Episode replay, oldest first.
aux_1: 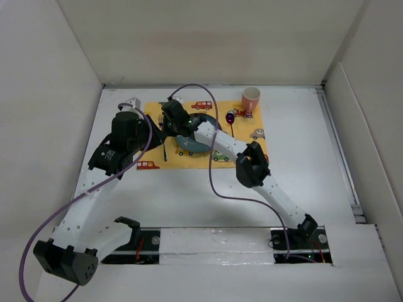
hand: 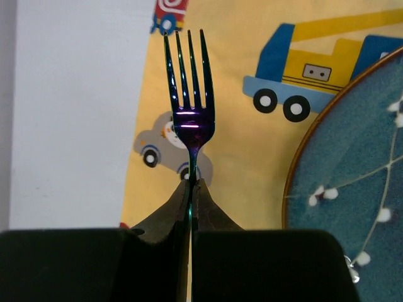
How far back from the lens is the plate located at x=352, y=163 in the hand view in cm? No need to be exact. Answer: Approx. 15 centimetres.
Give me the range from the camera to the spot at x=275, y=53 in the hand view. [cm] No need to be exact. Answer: Approx. 17 centimetres.
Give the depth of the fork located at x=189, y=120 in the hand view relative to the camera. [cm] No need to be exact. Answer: Approx. 13 centimetres.
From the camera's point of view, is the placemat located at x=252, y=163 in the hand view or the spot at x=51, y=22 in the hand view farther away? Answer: The spot at x=51, y=22 in the hand view.
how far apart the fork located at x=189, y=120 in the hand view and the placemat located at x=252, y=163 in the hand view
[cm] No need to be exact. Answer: Approx. 8 centimetres.
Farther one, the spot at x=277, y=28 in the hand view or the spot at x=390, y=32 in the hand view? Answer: The spot at x=277, y=28 in the hand view.
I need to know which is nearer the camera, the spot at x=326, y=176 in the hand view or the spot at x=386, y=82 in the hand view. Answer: The spot at x=386, y=82 in the hand view.
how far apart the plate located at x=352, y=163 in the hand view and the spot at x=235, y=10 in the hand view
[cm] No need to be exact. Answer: Approx. 13 centimetres.
